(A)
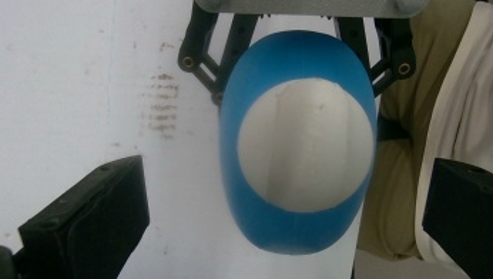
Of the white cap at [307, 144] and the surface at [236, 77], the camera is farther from the surface at [236, 77].
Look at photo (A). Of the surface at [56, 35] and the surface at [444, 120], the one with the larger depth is the surface at [444, 120].
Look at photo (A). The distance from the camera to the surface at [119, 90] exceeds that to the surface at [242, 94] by 25.5 centimetres.
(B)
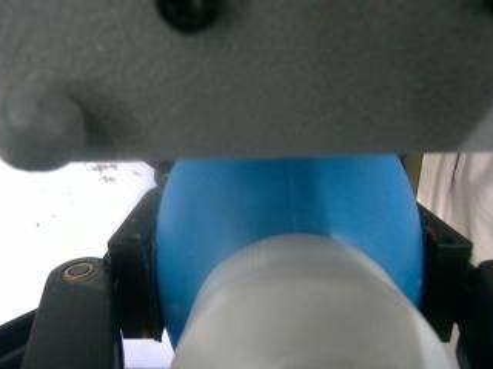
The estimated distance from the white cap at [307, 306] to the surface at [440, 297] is 4.6 centimetres.
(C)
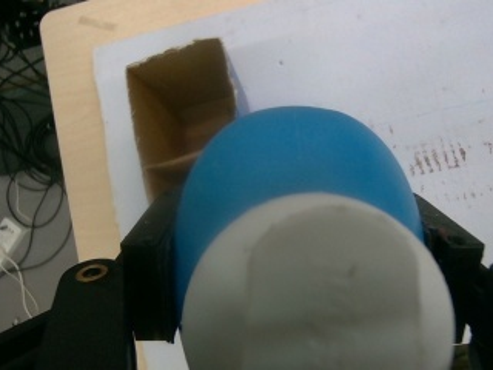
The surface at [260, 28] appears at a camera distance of 46.6 centimetres.
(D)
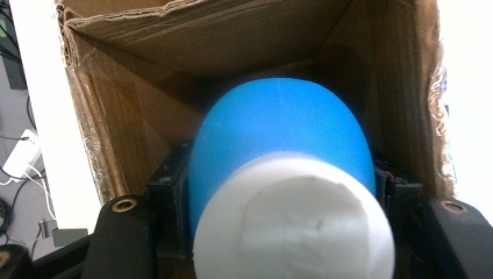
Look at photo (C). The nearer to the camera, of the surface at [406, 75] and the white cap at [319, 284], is the white cap at [319, 284].
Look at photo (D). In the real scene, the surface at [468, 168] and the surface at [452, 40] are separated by 10.7 centimetres, point to point.
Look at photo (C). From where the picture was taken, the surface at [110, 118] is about 50.3 centimetres away.
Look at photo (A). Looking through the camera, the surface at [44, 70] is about 34.9 centimetres away.
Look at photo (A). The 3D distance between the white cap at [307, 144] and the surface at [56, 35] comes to 37.2 centimetres.
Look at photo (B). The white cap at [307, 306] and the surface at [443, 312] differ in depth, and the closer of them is the white cap at [307, 306].
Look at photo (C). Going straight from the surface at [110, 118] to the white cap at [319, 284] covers 51.2 centimetres.
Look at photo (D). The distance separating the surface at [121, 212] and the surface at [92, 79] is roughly 4.2 centimetres.
